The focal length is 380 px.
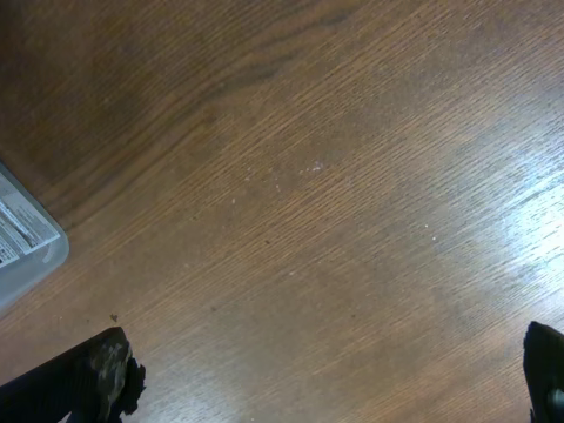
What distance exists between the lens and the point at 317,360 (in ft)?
0.894

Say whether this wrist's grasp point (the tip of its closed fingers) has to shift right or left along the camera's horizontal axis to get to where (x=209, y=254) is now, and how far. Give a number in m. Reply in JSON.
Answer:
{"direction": "left", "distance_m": 0.055}

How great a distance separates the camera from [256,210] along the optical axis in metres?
0.245

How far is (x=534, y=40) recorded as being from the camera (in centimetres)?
20.2

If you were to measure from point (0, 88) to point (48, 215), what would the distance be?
3.14 inches

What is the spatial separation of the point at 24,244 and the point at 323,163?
6.93 inches

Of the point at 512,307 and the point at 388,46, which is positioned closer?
the point at 388,46

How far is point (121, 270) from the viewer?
0.266m

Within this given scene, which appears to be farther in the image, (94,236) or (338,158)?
(94,236)

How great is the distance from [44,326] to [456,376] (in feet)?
0.980

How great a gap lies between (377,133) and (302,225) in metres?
0.074

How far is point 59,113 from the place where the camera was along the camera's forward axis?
0.788ft

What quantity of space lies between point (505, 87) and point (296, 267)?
168mm

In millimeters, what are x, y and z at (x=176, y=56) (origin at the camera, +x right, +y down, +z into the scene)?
(-60, -89, 224)

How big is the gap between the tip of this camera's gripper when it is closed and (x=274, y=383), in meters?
0.209

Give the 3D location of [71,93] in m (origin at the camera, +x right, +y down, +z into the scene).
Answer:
(-0.125, -0.070, 0.236)

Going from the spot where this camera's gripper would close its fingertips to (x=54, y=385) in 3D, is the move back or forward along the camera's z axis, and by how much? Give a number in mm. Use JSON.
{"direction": "back", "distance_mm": 22}

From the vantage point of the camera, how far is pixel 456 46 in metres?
0.207

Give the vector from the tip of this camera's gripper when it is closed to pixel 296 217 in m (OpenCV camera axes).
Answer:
(0.002, -0.030, 0.150)

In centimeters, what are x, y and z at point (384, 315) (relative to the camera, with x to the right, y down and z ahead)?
(7.1, 7.2, 25.8)

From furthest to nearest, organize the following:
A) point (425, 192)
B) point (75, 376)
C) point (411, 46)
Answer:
point (425, 192) > point (411, 46) > point (75, 376)

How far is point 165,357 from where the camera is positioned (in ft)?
0.929

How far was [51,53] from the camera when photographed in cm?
23.1

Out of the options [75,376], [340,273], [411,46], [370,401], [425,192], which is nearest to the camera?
[75,376]

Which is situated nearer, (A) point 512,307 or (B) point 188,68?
(B) point 188,68

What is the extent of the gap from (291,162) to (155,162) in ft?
0.278

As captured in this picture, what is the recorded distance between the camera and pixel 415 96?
0.217 metres
